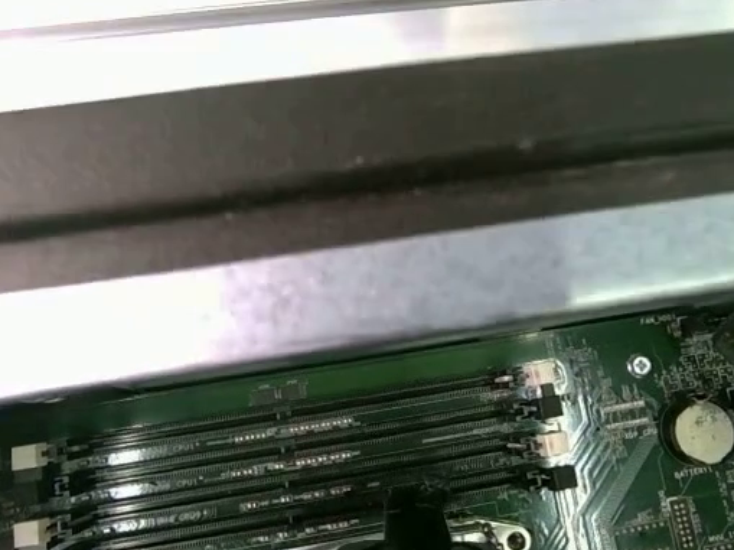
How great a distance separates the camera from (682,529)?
7.03 inches

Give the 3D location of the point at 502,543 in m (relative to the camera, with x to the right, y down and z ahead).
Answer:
(0.043, 0.084, 0.175)

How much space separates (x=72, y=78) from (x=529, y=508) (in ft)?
0.741

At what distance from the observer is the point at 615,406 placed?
18.6cm

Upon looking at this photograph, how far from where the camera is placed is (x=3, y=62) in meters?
0.220

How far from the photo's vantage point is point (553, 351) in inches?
7.44

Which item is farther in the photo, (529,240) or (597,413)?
(597,413)

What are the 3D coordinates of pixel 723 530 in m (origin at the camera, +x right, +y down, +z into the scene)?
(0.116, 0.083, 0.179)

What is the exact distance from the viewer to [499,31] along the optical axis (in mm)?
236

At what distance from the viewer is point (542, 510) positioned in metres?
0.178

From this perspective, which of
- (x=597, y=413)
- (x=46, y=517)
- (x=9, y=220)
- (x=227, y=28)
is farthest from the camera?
(x=227, y=28)

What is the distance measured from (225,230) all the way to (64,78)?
0.223 meters

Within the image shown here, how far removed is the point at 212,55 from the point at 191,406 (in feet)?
0.446

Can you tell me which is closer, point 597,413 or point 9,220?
point 9,220

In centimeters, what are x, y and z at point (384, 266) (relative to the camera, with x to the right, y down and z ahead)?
(0.1, -0.1, 3.8)

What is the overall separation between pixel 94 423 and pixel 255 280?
0.167 meters

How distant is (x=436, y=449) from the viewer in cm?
17.9

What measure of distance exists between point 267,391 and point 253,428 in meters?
0.012

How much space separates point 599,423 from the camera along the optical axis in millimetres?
185

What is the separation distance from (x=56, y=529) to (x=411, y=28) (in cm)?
21.6

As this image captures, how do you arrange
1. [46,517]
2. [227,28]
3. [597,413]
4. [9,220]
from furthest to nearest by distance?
1. [227,28]
2. [597,413]
3. [46,517]
4. [9,220]

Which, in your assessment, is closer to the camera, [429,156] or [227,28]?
[429,156]

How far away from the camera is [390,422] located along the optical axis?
180mm
